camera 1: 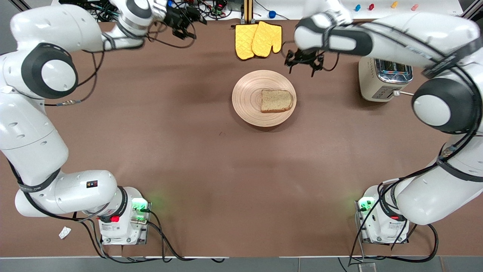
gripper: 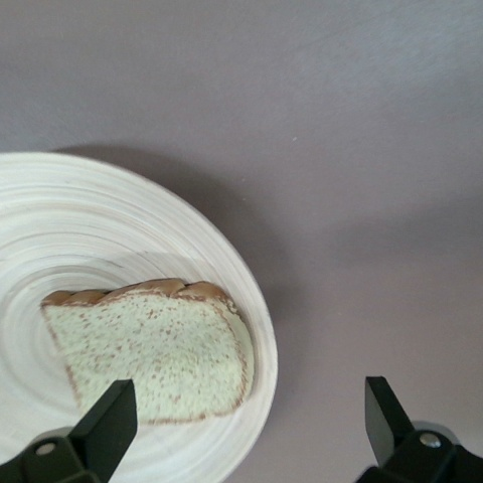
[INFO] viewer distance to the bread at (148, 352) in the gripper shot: 0.268 metres
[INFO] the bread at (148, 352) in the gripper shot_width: 0.131 metres
